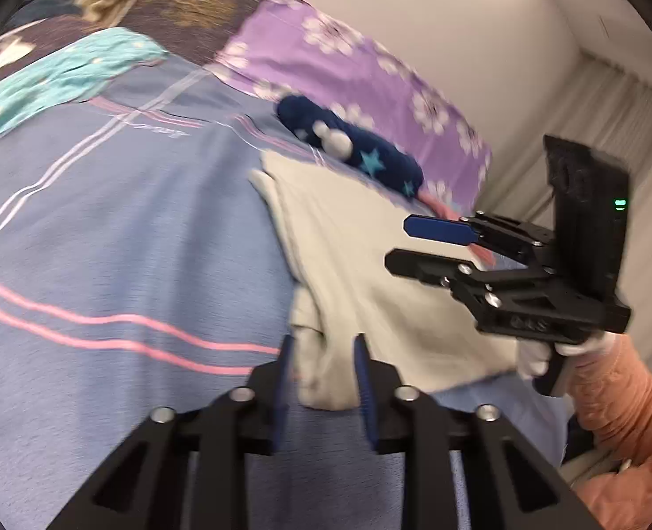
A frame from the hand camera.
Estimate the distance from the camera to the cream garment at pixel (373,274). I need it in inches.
8.8 inches
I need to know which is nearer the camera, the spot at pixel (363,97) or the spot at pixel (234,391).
the spot at pixel (234,391)
